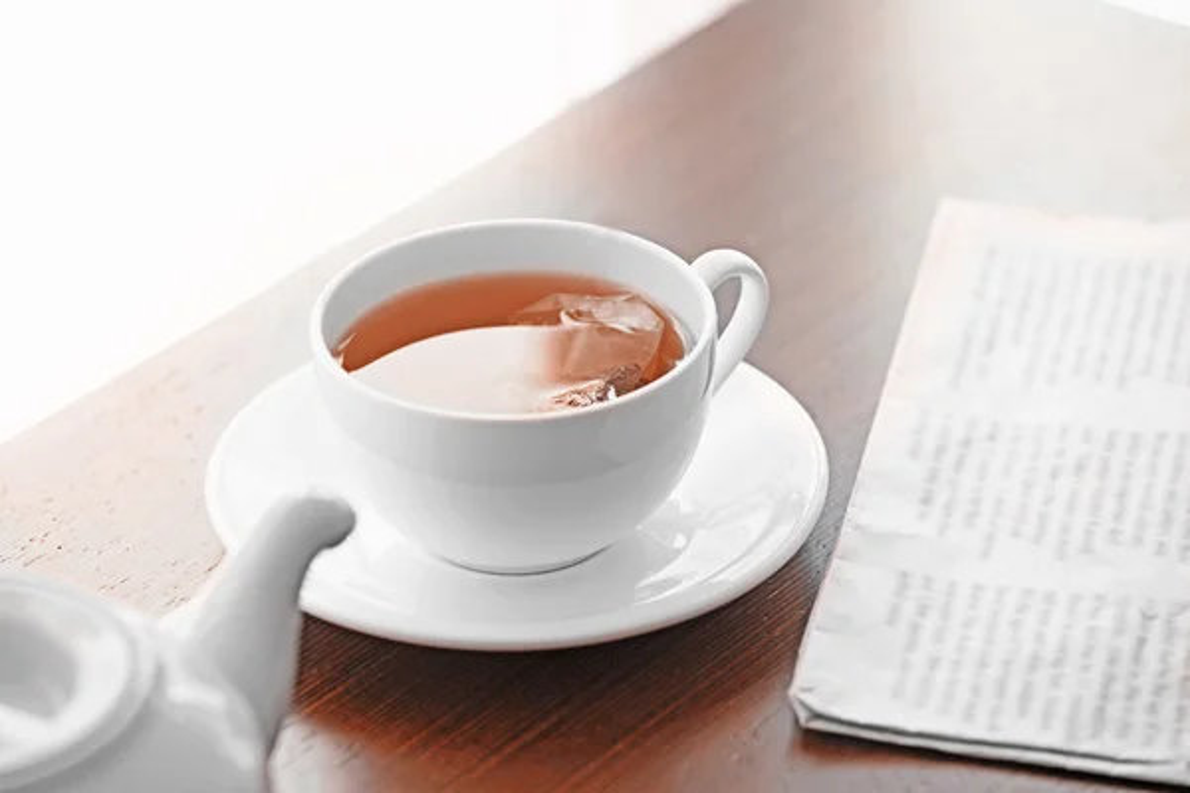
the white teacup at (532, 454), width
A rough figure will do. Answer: The estimated width of the white teacup at (532, 454) is 10cm.
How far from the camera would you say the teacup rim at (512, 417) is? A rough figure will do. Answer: The camera sees the teacup rim at (512, 417) at a depth of 63cm.
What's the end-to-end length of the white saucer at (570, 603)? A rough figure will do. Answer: Measured end to end, the white saucer at (570, 603) is approximately 15cm.
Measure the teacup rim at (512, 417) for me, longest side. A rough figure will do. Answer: Based on the photo, the length of the teacup rim at (512, 417) is estimated at 10cm.
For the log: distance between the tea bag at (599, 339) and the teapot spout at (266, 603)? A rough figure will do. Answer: The direct distance between the tea bag at (599, 339) and the teapot spout at (266, 603) works out to 15cm.
